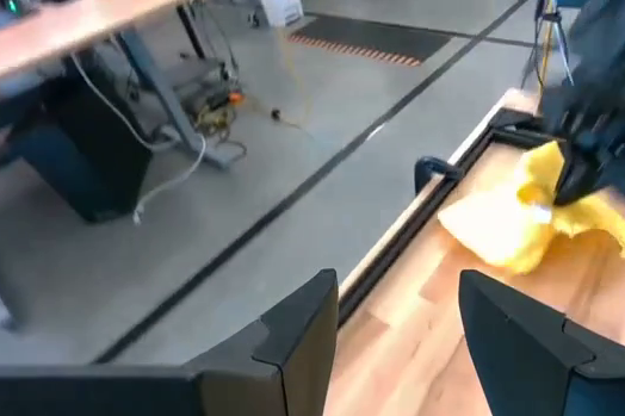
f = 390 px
Input: The yellow towel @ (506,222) is how far from the camera?
A) 1.143m
B) 0.521m
C) 0.108m
D) 0.237m
Output: B
Input: Quick one: lateral offset from the jaws to the yellow towel?
A) 0.179m left
B) 0.179m right
Output: B
